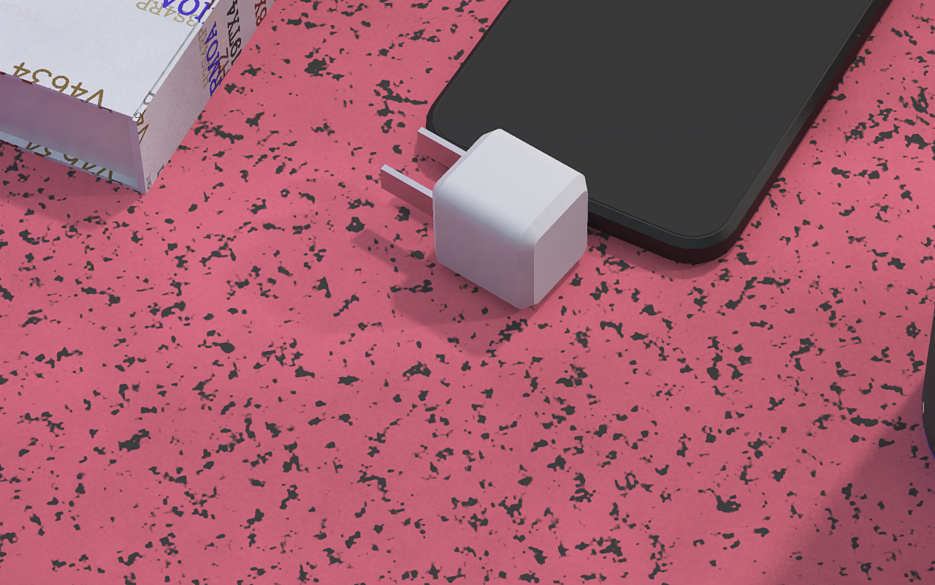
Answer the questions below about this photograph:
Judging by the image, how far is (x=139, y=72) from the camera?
2.437 ft

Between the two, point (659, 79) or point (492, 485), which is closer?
point (492, 485)

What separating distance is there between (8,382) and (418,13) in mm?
131

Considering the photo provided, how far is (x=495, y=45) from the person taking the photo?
768 millimetres

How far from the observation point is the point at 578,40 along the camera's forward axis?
30.26 inches

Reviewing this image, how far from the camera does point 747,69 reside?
2.502ft

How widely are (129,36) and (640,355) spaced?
129 millimetres

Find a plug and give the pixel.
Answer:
(500, 213)

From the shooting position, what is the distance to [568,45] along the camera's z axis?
2.519 feet

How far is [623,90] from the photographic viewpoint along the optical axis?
0.760 meters

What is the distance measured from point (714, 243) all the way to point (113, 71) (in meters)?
0.131

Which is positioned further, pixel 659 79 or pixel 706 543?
pixel 659 79

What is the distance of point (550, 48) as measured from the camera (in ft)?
2.517

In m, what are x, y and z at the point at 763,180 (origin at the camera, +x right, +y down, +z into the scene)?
(0.062, -0.023, 0.745)

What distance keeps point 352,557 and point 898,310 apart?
12.7cm

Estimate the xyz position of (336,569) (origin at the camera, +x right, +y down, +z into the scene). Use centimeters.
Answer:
(-2.6, 5.4, 69.4)

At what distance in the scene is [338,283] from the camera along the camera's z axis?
73.9 centimetres
